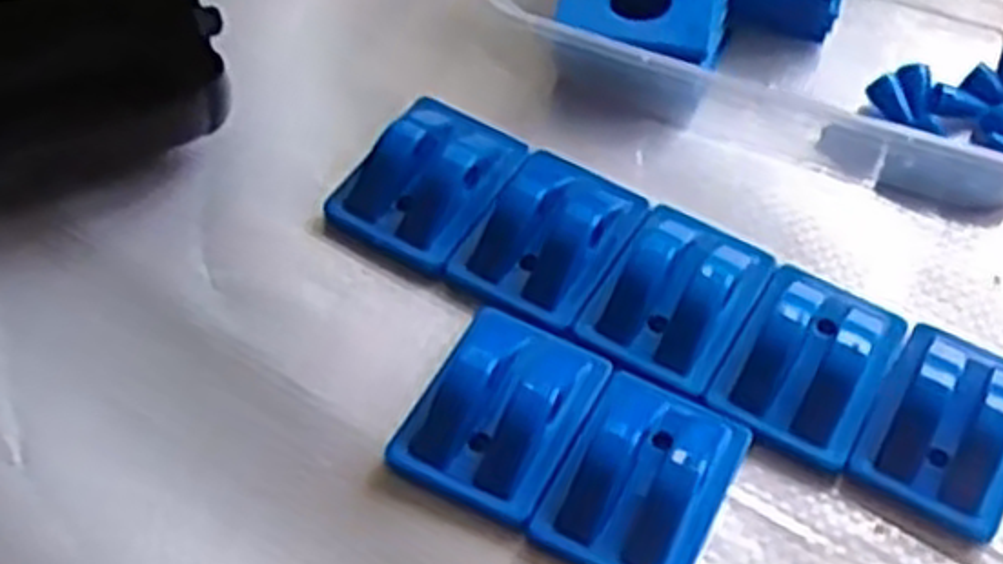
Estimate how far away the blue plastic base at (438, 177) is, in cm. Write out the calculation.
Edge pixels: (471, 117), (373, 249)
True size ≈ 4.1 cm
Size in the image = √((471 − 373)² + (249 − 117)²) = 164 px
Focal length ≈ 1210 px
Distance from the camera = focal length × true size ÷ size in the image = 1210 × 4.1 ÷ 164 = 30.2 cm
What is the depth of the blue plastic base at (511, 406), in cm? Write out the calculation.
Edge pixels: (540, 329), (447, 500)
True size ≈ 4.2 cm
Size in the image = √((540 − 447)² + (500 − 329)²) = 195 px
Distance from the camera = focal length × true size ÷ size in the image = 1210 × 4.2 ÷ 195 = 26.1 cm
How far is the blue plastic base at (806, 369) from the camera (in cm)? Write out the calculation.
Edge pixels: (843, 290), (768, 445)
True size ≈ 3.9 cm
Size in the image = √((843 − 768)² + (445 − 290)²) = 172 px
Distance from the camera = focal length × true size ÷ size in the image = 1210 × 3.9 ÷ 172 = 27.4 cm
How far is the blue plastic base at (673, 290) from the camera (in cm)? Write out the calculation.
Edge pixels: (714, 228), (633, 370)
True size ≈ 3.8 cm
Size in the image = √((714 − 633)² + (370 − 228)²) = 163 px
Distance from the camera = focal length × true size ÷ size in the image = 1210 × 3.8 ÷ 163 = 28.2 cm
